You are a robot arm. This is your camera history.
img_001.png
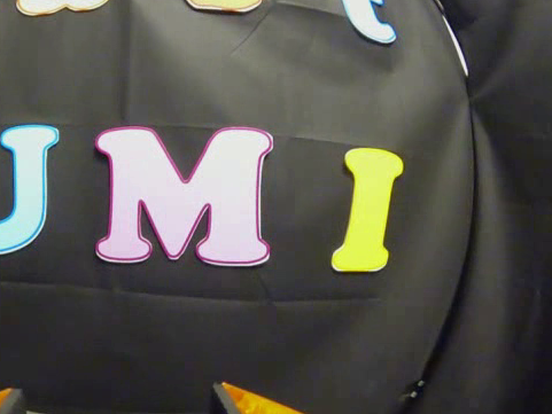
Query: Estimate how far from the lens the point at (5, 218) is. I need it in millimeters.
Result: 610 mm
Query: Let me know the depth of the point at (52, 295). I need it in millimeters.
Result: 647 mm
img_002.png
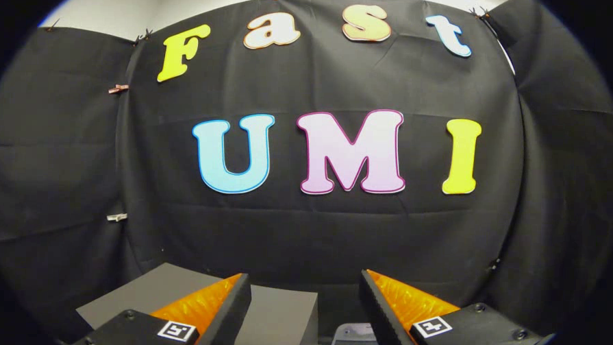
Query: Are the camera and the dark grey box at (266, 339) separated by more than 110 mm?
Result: yes
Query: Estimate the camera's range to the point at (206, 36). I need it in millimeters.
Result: 729 mm
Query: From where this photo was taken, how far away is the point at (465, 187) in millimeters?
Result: 688 mm
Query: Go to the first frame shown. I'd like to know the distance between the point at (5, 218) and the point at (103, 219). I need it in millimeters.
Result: 218 mm
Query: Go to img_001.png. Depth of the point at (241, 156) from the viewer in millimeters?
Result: 756 mm
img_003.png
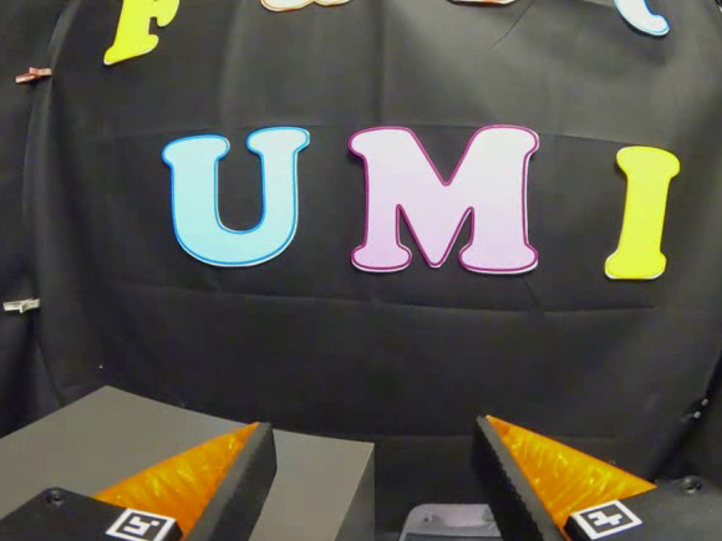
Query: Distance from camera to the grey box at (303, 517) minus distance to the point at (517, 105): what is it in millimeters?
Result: -389 mm
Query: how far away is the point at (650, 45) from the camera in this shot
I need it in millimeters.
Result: 580 mm
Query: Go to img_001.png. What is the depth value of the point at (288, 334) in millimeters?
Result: 821 mm
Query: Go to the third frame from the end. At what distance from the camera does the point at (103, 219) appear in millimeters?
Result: 676 mm
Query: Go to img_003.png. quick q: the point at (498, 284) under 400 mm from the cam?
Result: no
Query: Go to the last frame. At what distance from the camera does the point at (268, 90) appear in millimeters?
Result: 722 mm
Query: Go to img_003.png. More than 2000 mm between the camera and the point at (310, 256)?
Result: no
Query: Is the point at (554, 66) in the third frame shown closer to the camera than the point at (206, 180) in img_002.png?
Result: yes
